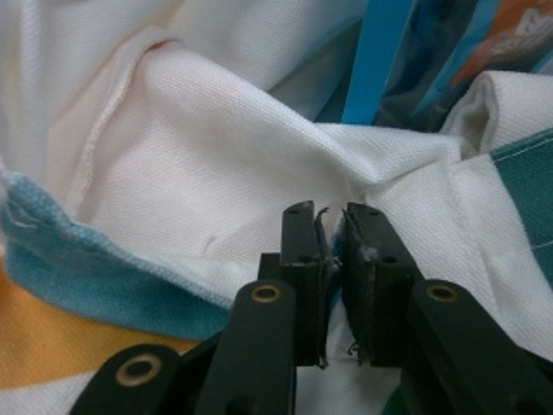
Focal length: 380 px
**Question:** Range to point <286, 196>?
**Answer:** 12.5cm

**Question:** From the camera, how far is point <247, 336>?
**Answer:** 6.0cm

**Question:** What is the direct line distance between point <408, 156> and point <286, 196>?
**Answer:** 4.1cm

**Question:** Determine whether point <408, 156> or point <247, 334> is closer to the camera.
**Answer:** point <247, 334>

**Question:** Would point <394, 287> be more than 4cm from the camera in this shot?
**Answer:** yes

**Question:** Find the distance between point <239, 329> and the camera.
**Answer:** 6.2cm

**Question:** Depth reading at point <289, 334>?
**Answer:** 6.0cm

